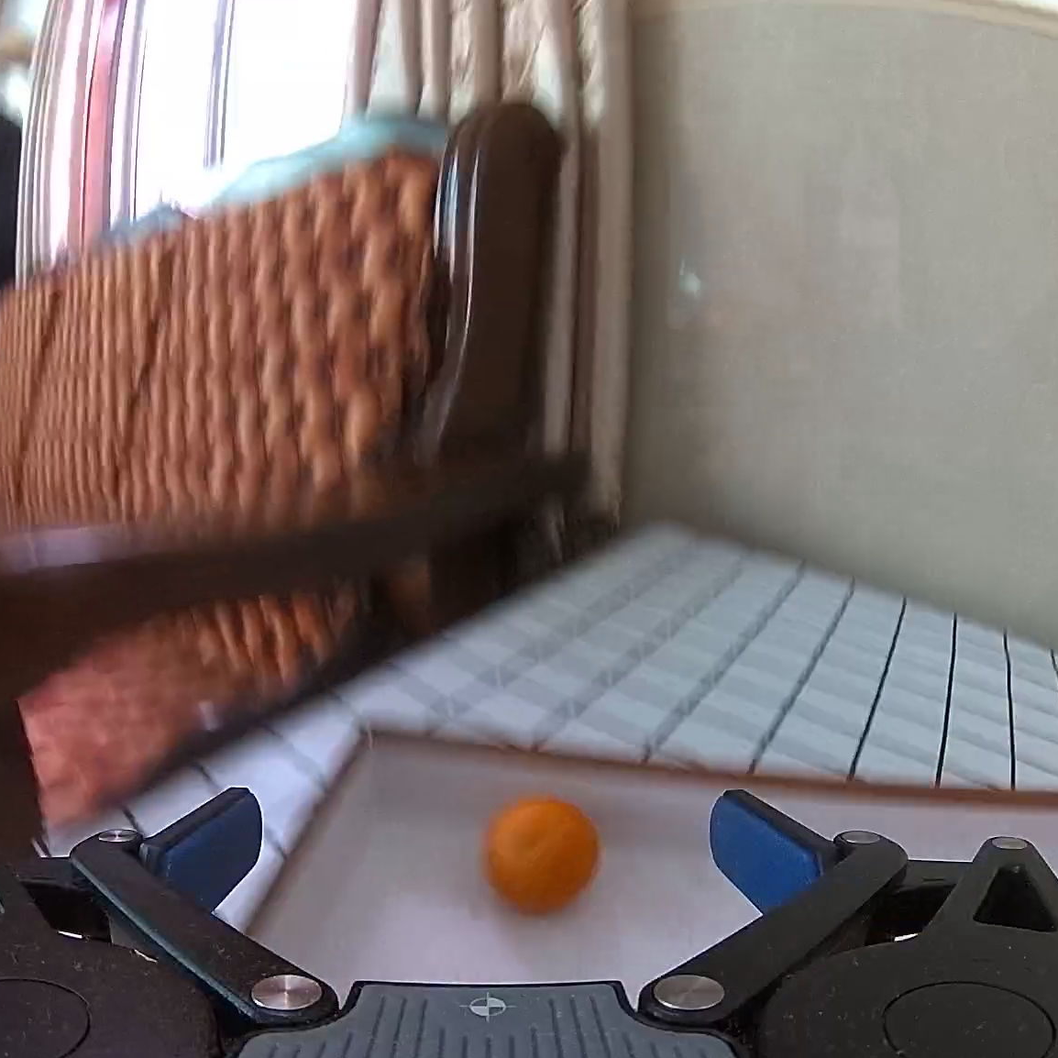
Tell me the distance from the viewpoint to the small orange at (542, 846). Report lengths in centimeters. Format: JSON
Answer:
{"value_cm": 22.0}
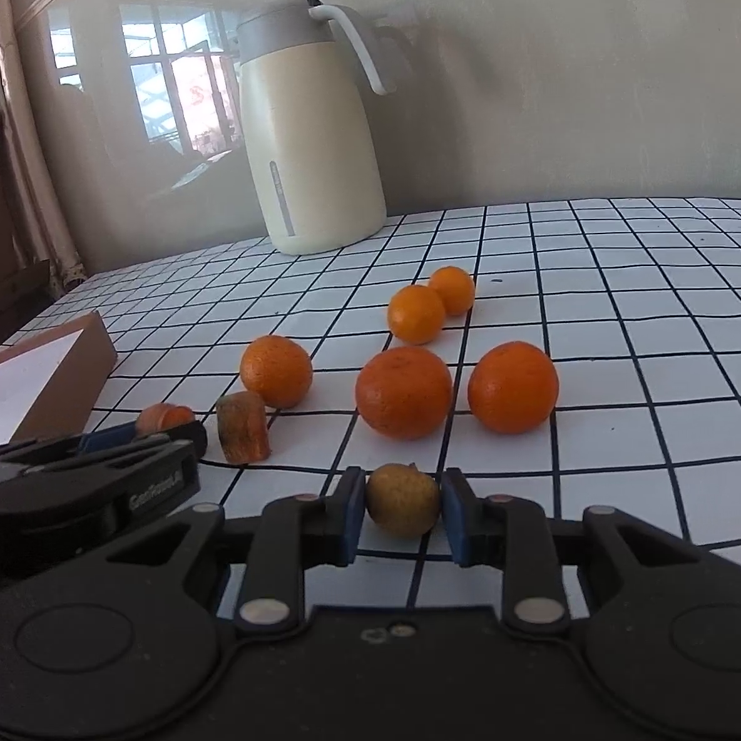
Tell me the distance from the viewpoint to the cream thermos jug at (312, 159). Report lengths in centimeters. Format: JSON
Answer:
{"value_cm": 41.6}
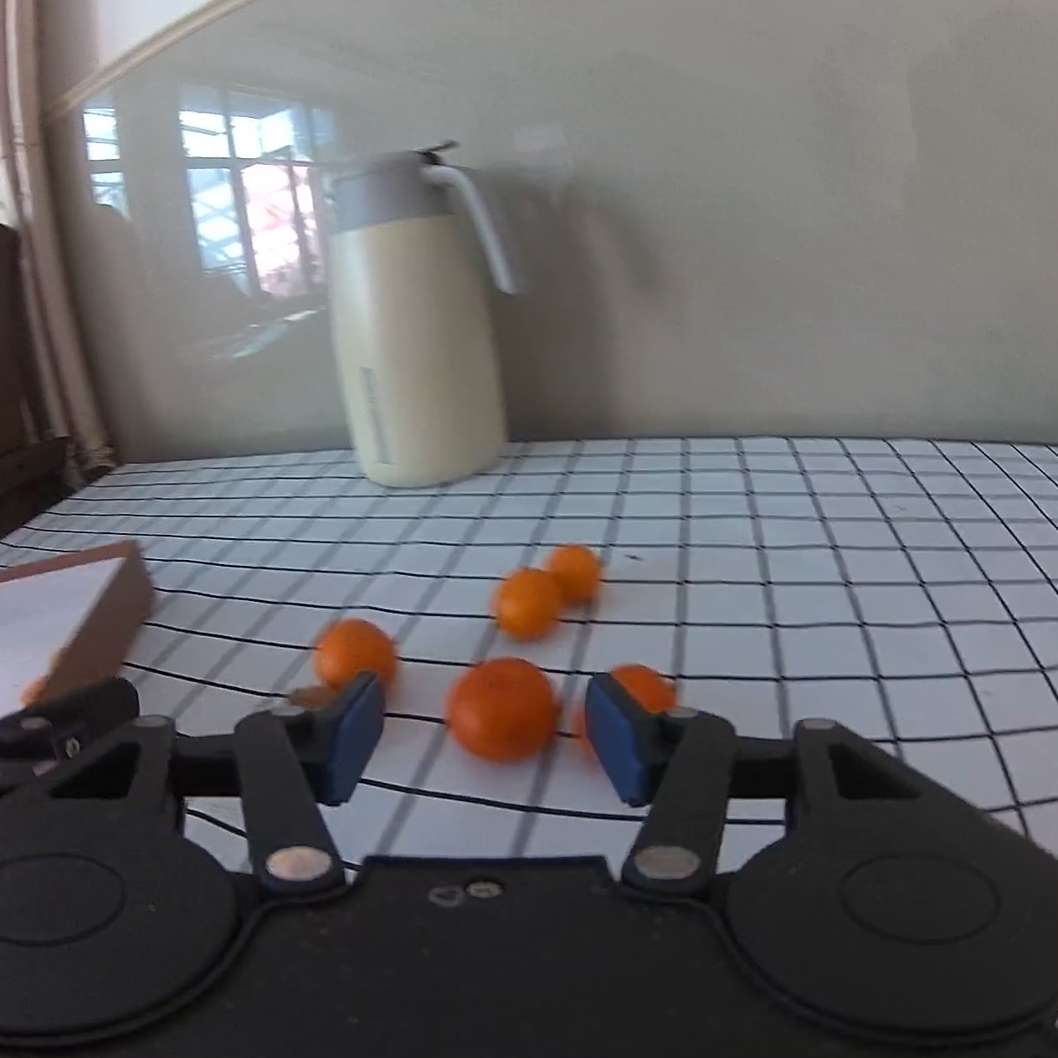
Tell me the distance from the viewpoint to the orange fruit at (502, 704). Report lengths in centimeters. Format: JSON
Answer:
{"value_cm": 22.5}
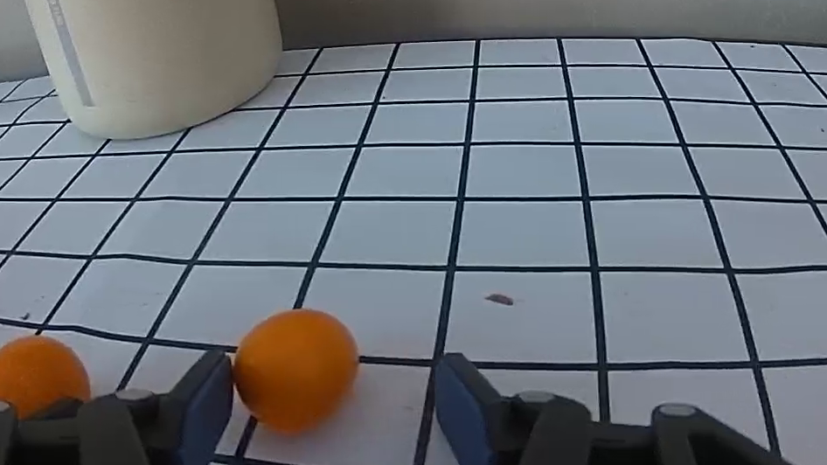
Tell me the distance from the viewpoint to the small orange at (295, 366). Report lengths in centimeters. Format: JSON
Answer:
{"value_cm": 13.7}
